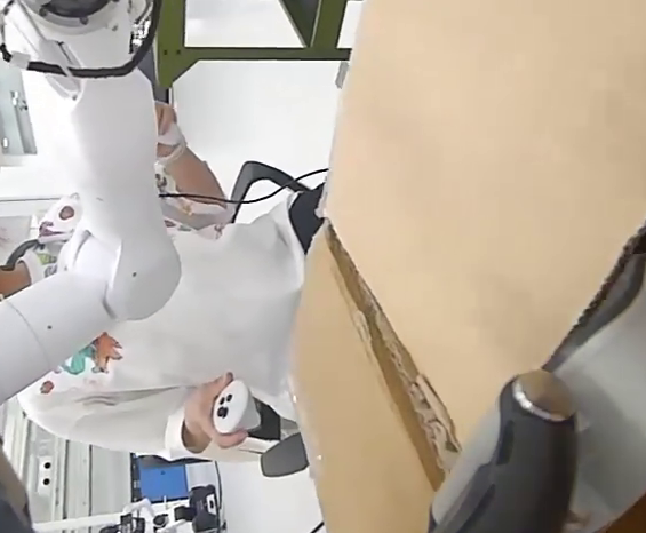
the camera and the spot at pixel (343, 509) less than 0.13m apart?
Nope.

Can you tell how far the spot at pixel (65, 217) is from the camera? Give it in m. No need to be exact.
0.85m.

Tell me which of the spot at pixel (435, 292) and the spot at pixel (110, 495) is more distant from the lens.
The spot at pixel (110, 495).

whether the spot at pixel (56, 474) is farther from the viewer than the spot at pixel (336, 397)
Yep.

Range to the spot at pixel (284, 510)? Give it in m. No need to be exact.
4.72m.

